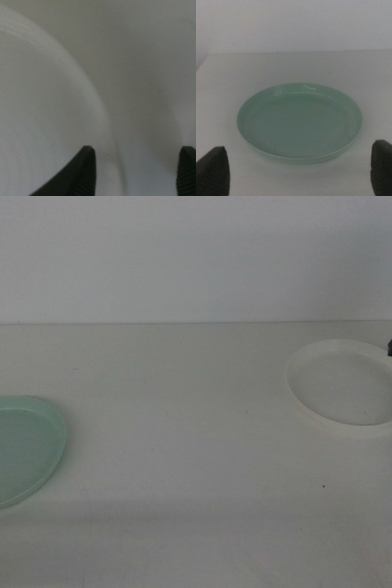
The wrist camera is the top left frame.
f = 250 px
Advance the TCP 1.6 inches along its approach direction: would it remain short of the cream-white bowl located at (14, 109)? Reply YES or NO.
NO
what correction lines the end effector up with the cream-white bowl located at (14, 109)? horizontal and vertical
2.7 inches to the left, then 0.6 inches up
